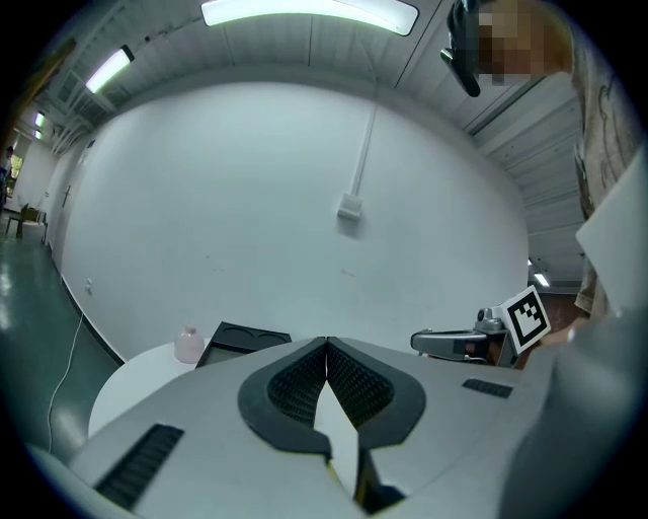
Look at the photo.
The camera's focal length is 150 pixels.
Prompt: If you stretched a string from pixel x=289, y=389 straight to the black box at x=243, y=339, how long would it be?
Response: 0.342 metres

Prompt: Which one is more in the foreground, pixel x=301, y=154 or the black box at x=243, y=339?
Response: the black box at x=243, y=339

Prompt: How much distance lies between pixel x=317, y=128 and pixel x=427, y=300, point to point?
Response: 1.011 metres

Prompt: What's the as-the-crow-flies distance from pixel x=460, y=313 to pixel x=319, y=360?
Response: 0.980 metres

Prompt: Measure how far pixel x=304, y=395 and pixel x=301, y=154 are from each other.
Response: 0.784 metres

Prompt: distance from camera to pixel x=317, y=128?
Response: 0.625 metres

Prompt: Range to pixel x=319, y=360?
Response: 0.095 metres

